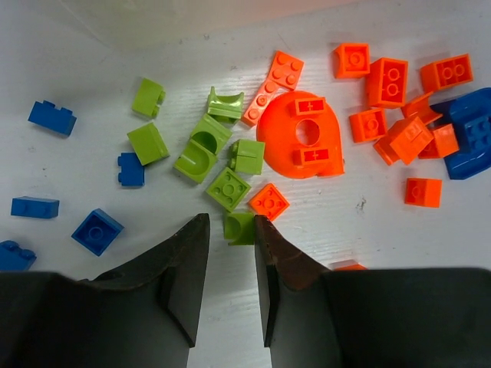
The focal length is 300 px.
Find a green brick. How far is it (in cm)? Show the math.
Location: (150, 95)
Edge pixels: (143, 114), (155, 83)
Span in the image = √((155 − 143)² + (114 − 83)²) = 33 px
Physical span ≈ 1.6 cm
Depth = focal length × physical span / span in the image = 300 × 1.6 / 33 = 14.5 cm
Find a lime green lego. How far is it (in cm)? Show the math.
Location: (147, 142)
Edge pixels: (140, 128), (156, 160)
Span in the image = √((156 − 140)² + (160 − 128)²) = 36 px
Physical span ≈ 1.6 cm
Depth = focal length × physical span / span in the image = 300 × 1.6 / 36 = 13.3 cm
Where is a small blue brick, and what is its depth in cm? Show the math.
Location: (100, 229)
Edge pixels: (85, 246), (110, 217)
Span in the image = √((110 − 85)² + (246 − 217)²) = 38 px
Physical span ≈ 1.7 cm
Depth = focal length × physical span / span in the image = 300 × 1.7 / 38 = 13.4 cm
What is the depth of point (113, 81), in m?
0.144
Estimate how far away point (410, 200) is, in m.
0.175
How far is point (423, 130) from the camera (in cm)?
16.0
